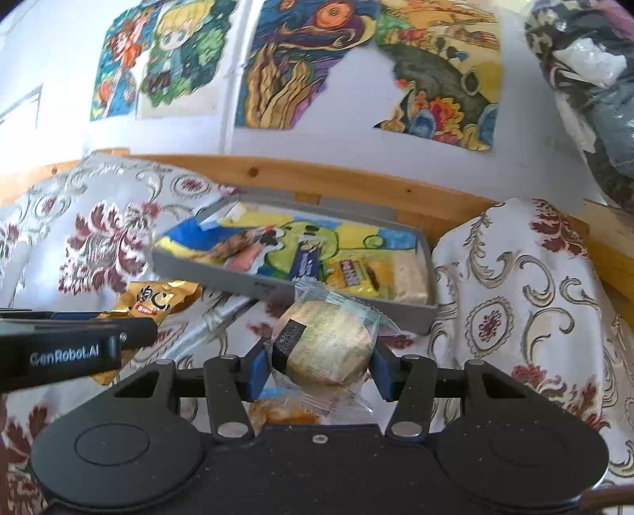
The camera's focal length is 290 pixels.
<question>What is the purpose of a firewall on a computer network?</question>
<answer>A firewall monitors network traffic and blocks connections that its security rules do not permit.</answer>
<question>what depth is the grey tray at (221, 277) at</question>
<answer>Approximately 32.4 cm.</answer>
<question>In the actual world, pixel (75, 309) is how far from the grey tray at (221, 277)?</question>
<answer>Approximately 20.5 cm.</answer>
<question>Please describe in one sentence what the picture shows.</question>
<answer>A black robotic gripper holds a round item in clear plastic wrapping in front of a grey tray of packaged items, with patterned fabric around it and colourful pictures on the wall behind.</answer>
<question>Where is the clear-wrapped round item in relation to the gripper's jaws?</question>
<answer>The clear-wrapped round item is between the jaws of the gripper.</answer>
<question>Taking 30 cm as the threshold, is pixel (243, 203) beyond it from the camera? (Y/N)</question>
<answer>Y.</answer>
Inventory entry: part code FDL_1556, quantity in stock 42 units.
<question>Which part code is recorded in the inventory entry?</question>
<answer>The recorded part code is FDL_1556.</answer>
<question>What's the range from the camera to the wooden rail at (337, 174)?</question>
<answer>Approximately 49.9 cm.</answer>
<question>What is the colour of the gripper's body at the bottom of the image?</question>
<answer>Black.</answer>
